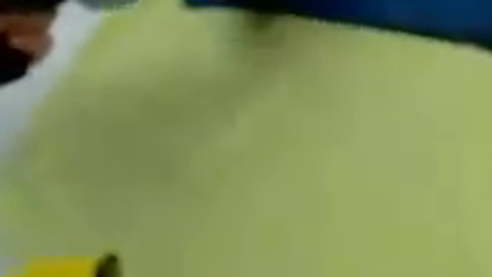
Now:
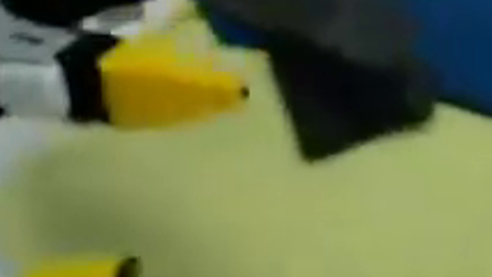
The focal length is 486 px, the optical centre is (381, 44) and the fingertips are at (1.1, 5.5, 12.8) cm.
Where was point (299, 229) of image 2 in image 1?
[280, 172]
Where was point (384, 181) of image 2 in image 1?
[358, 118]
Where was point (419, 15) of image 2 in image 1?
out of view
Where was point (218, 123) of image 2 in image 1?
[196, 84]
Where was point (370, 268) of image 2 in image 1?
[350, 201]
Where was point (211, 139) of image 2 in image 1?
[192, 101]
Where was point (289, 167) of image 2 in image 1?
[268, 115]
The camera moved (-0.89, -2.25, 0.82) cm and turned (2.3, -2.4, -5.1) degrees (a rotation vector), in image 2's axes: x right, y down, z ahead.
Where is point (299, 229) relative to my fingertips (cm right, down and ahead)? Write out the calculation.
In image 1: (280, 172)
Lens distortion: too large to triangulate
Depth by eye ≈ 21.5 cm
Right of the camera ≈ -3.9 cm
Down from the camera ≈ 8.7 cm
From the fingertips = (right, down, depth) − fingertips = (-3.9, 8.7, 21.5) − (1.1, 5.5, 12.8) = (-5.0, 3.2, 8.7) cm
Between the fingers? no
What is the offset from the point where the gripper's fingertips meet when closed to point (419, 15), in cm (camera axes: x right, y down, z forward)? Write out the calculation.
In image 1: out of view, so can't triangulate
Depth by eye ≈ 29.2 cm
Right of the camera = (x − centre x) × depth ÷ focal length = (419 − 381) × 29.2 ÷ 486 = 2.3 cm
Down from the camera = (y − centre y) × depth ÷ focal length = (15 − 44) × 29.2 ÷ 486 = -1.7 cm
From the fingertips = (right, down, depth) − fingertips = (2.3, -1.7, 29.2) − (1.1, 5.5, 12.8) = (1.2, -7.2, 16.4) cm
Between the fingers? no
